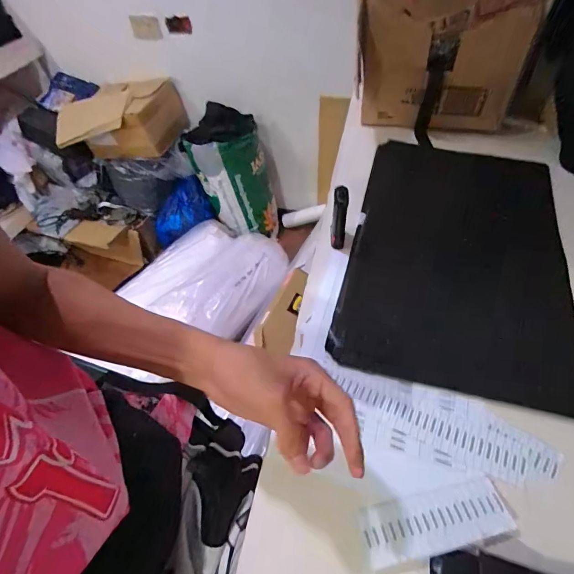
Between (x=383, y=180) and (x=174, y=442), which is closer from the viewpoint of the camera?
(x=174, y=442)

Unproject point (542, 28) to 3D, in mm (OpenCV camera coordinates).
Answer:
(412, -417, 583)

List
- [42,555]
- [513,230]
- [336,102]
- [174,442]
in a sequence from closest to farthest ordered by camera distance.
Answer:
[42,555], [174,442], [513,230], [336,102]

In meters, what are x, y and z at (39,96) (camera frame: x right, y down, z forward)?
(-1.032, -0.792, 1.507)

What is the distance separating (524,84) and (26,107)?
1739 mm

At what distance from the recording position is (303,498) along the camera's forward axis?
1.193 feet

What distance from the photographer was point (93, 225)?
62.22 inches

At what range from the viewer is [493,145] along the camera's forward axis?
0.67m

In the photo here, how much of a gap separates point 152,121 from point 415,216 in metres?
1.14

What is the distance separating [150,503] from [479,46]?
0.79m

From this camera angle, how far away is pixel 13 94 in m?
1.52

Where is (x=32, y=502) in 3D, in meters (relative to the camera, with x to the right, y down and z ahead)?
(-0.163, 0.138, 0.232)

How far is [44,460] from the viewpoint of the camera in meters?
0.23

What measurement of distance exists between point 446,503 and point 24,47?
1.89 m

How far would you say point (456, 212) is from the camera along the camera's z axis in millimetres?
550

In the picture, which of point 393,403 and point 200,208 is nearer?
point 393,403

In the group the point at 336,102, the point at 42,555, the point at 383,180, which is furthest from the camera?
the point at 336,102

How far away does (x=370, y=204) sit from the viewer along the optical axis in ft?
2.07

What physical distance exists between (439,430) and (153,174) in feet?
4.77

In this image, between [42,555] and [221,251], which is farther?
[221,251]

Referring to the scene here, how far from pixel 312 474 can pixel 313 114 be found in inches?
52.41

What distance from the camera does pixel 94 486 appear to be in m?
0.26

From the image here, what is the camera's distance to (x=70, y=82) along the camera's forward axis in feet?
4.85
